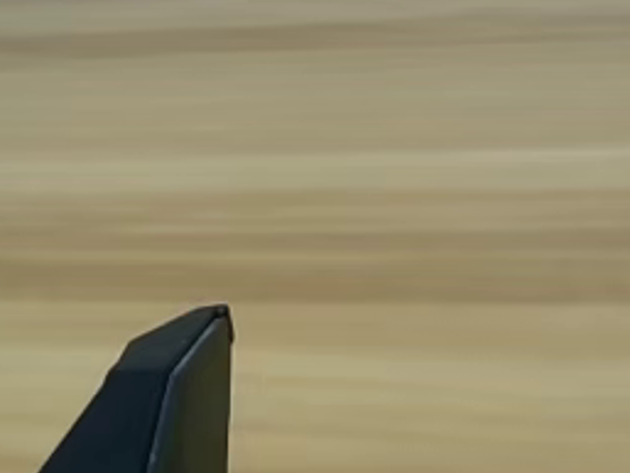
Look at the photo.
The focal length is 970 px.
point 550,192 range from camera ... 299mm
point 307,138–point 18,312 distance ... 119mm
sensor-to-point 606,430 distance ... 212mm
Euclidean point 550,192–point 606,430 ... 105mm
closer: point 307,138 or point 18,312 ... point 18,312
